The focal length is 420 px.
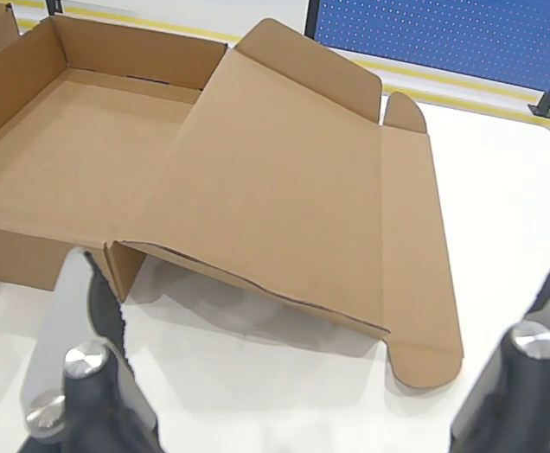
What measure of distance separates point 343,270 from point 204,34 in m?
2.509

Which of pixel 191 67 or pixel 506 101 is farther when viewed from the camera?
pixel 506 101

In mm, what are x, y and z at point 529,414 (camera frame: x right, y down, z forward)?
(40, 29, 60)

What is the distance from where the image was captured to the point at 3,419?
259mm

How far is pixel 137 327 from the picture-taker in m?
0.309

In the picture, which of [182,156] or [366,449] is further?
[182,156]

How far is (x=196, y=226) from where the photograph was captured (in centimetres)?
29.8

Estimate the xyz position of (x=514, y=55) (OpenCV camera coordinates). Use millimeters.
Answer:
(1373, -982, 2235)

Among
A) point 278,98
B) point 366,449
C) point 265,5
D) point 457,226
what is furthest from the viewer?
point 265,5

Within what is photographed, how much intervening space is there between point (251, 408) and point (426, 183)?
30.4 cm

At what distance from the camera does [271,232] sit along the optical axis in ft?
1.051

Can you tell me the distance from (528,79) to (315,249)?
2.634 metres

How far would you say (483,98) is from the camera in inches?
93.32

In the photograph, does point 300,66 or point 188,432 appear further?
point 300,66

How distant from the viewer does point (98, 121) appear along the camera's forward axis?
18.55 inches

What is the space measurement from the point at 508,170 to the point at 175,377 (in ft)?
1.449

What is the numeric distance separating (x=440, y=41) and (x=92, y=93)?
2298 millimetres

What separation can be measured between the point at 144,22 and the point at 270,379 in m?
2.692

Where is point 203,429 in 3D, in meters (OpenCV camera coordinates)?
(-0.045, 0.128, 0.264)

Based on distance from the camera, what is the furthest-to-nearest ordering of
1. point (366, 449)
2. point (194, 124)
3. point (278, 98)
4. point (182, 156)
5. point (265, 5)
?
point (265, 5) → point (278, 98) → point (194, 124) → point (182, 156) → point (366, 449)

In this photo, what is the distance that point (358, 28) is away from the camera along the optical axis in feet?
7.573

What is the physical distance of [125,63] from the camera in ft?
1.729

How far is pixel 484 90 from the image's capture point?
2429 millimetres
